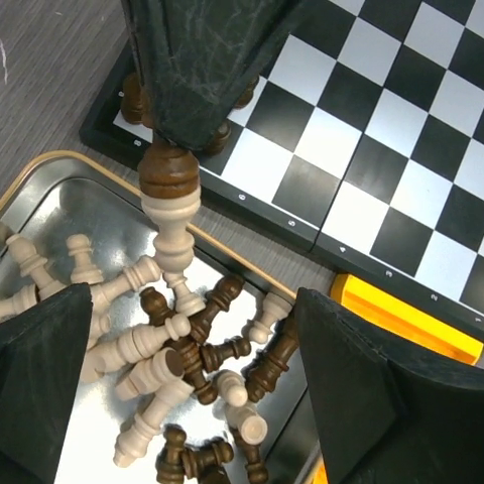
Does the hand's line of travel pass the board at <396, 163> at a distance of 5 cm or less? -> No.
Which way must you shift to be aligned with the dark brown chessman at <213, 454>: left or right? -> Right.
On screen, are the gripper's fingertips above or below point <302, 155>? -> Below.
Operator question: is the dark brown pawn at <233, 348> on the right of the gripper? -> Yes.
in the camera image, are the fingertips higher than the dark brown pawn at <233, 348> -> Yes.
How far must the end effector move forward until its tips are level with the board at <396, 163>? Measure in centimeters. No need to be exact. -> 12 cm.
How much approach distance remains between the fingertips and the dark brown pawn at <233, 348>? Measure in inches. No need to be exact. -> 1 in.
